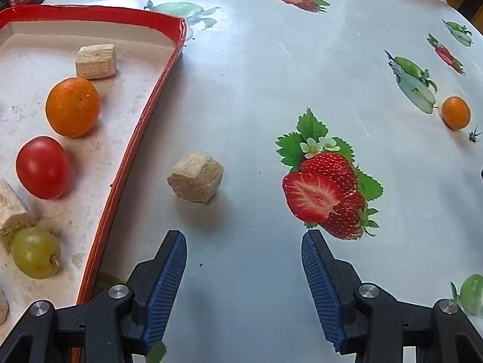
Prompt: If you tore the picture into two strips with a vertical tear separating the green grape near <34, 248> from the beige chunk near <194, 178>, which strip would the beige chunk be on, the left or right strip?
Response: right

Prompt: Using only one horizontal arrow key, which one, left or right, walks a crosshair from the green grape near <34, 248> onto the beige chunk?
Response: right

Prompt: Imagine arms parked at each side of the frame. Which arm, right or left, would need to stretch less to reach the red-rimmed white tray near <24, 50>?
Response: left

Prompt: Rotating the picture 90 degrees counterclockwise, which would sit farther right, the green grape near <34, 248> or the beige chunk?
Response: the green grape

